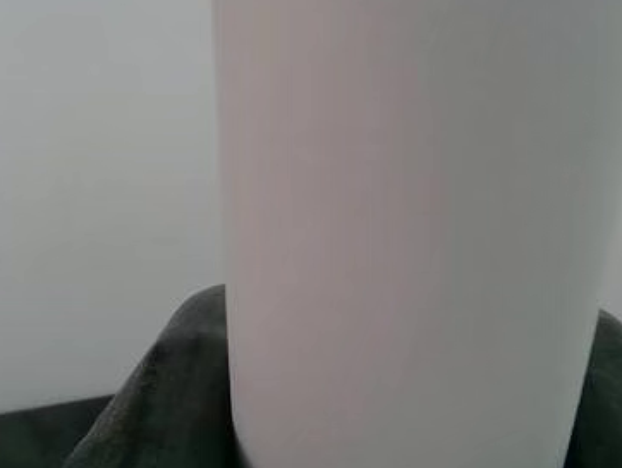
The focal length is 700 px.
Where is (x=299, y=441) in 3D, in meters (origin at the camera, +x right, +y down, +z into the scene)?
(-0.001, 0.017, 0.058)

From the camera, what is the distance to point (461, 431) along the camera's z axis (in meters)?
0.056

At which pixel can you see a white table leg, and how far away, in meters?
(428,238), 0.052 meters

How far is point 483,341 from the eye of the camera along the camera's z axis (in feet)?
0.177

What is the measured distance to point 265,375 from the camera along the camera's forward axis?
0.194ft

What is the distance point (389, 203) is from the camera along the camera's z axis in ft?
0.171

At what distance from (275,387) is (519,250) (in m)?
0.023

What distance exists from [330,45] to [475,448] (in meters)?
0.034

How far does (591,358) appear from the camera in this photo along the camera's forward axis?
0.067m

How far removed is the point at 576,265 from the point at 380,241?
1.6 centimetres

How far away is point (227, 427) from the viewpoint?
0.063 meters

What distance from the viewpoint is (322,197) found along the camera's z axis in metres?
0.053

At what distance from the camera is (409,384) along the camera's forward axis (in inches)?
2.14

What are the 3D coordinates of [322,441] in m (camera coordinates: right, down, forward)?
(0.001, 0.017, 0.057)
